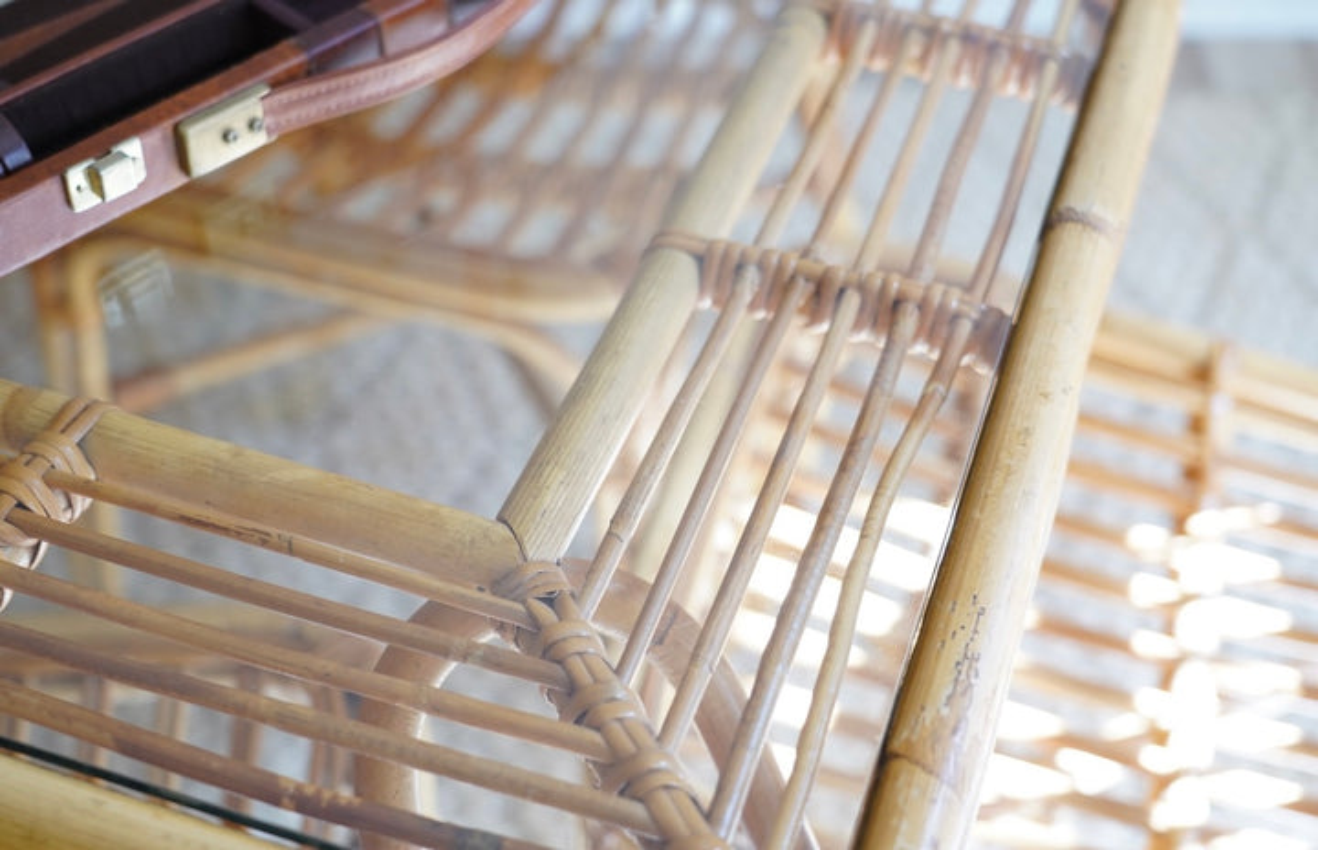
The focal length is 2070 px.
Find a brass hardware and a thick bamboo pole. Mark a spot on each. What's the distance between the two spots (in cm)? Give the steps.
Brass hardware: at (222, 132), depth ≈ 70.1 cm
Thick bamboo pole: at (659, 297), depth ≈ 70.0 cm
Difference in the image plane ≈ 15.8 cm
Depth difference = 70.1 − 70.0 = 0.1 cm
Distance = √(difference in the image plane² + depth difference²) = √(15.8² + 0.1²) = 15.8 cm
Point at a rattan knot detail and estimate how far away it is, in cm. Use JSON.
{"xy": [606, 708], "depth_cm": 58.3}
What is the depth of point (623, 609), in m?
0.620
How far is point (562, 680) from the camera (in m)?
0.591
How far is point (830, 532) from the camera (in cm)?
63.4
